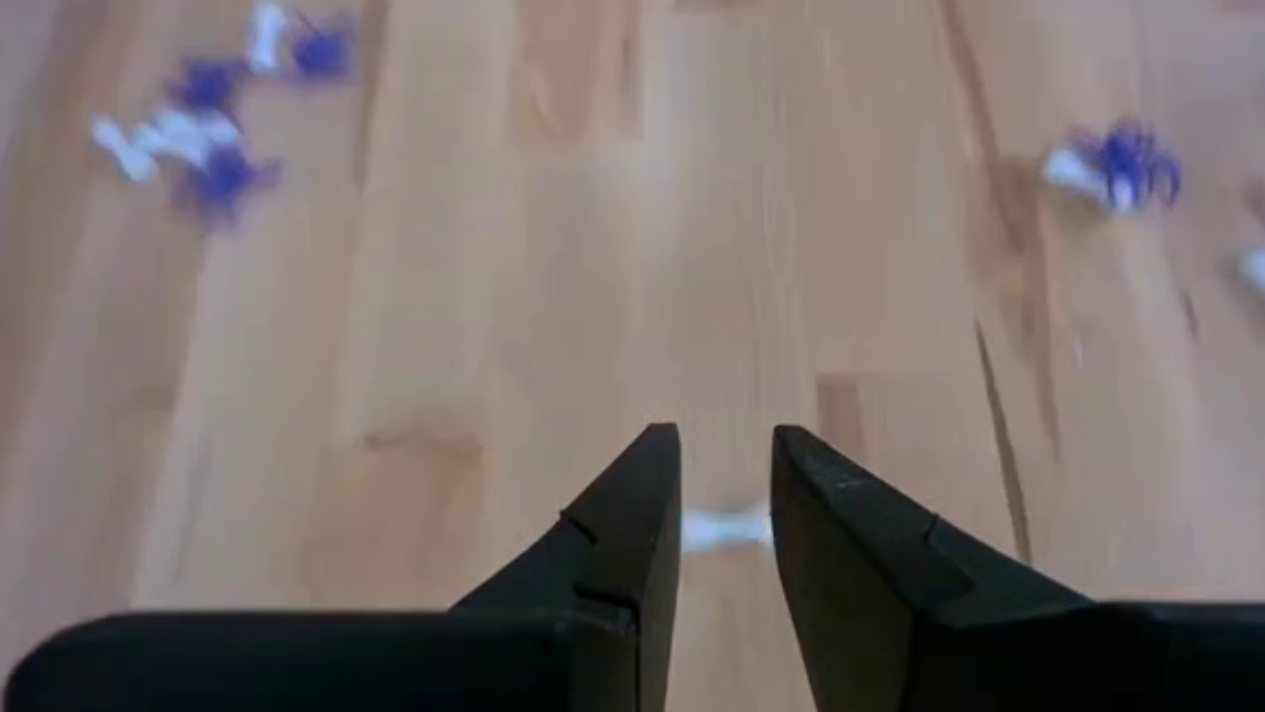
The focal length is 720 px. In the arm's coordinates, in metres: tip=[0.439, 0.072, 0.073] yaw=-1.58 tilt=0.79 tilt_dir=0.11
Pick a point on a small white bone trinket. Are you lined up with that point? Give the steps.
Small white bone trinket: at (728, 530)
Spot straight below the gripper: (748, 541)
Offset right in the picture: about -0.005 m
Offset up in the picture: about 0.003 m
Picture right, in the arm's axes = (cos(yaw), sin(yaw)) = (cos(-1.58), sin(-1.58)) = (-0.009, -1.000)
Picture up, in the arm's axes = (-sin(yaw), cos(yaw)) = (1.000, -0.009)
Move = offset right * picture right + offset up * picture up = -0.005 * (-0.009, -1.000) + 0.003 * (1.000, -0.009) = (0.003, 0.005) m
Goal = tip + move = (0.439, 0.072) + (0.003, 0.005) = (0.442, 0.077) m
Length of the move = sqrt(0.003^2 + 0.005^2) = 0.006 m
Lined up (within 0.02 m)? 0.006 < 0.02, so yes
